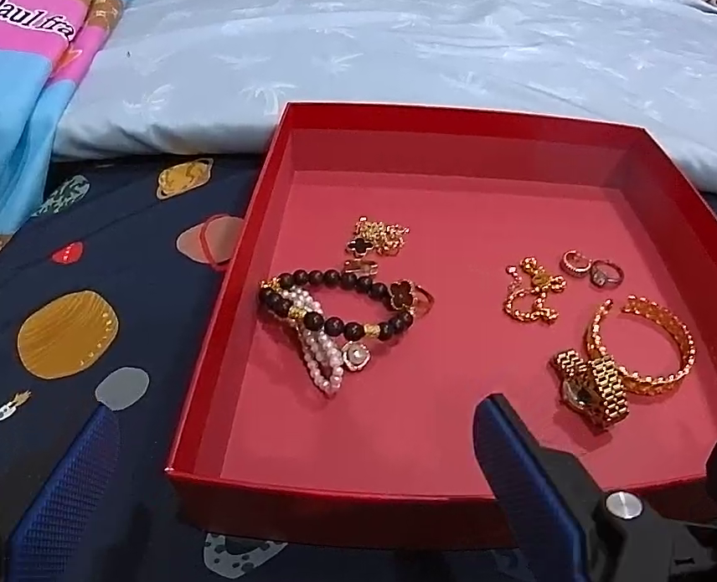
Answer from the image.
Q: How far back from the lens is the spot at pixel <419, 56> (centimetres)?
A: approximately 40.5 centimeters
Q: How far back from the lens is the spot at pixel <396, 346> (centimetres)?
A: approximately 22.7 centimeters
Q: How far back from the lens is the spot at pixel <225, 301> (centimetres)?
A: approximately 18.0 centimeters
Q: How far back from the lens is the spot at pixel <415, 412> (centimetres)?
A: approximately 20.3 centimeters
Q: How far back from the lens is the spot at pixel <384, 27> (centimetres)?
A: approximately 45.8 centimeters
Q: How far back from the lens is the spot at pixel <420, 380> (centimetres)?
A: approximately 21.4 centimeters
